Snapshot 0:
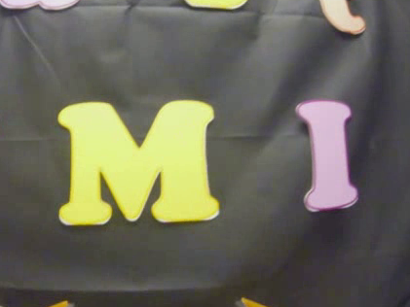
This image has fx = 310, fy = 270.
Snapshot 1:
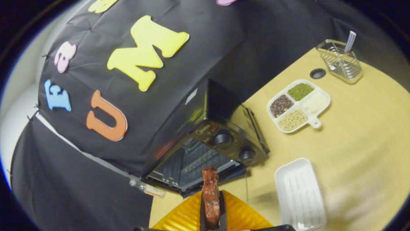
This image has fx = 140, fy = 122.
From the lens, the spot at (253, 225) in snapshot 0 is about 69 cm away.
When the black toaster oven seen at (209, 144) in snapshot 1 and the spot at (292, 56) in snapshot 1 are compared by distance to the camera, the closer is the black toaster oven seen at (209, 144) in snapshot 1.
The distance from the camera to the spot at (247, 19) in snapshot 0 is 75 cm.
